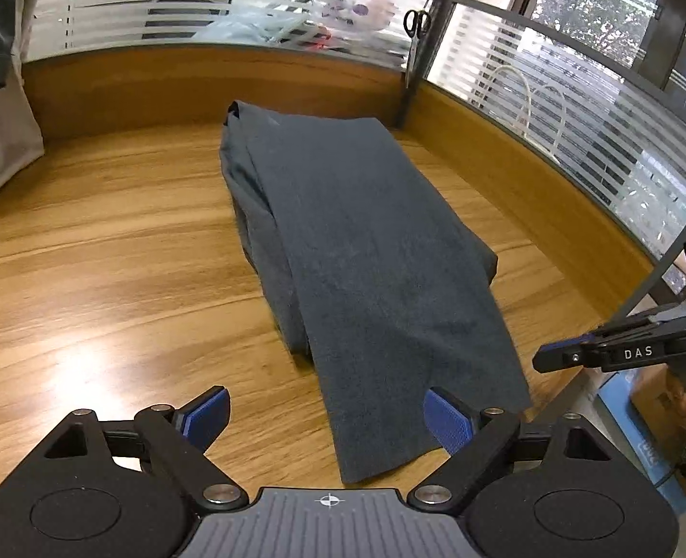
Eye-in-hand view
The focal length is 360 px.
Question: Can you tell me which is farther away, the point at [106, 115] or the point at [372, 95]?
A) the point at [106, 115]
B) the point at [372, 95]
Answer: B

Question: depth from camera for the point at [159, 100]
A) 227 mm
B) 471 mm
C) 110 mm
Answer: B

Question: The point at [404, 459] — depth?
A) 109 mm
B) 54 mm
C) 220 mm
D) 446 mm
Answer: C

Question: How far from the camera would you say the point at [43, 192] is?
A) 497 mm
B) 302 mm
Answer: B

Question: From this vantage point, how far off is the point at [614, 200]?
A) 654 mm
B) 407 mm
C) 1691 mm
D) 1052 mm
Answer: B

Question: Please tell me the depth of the point at [414, 44] as seen from the camera.
A) 400 mm
B) 592 mm
Answer: B

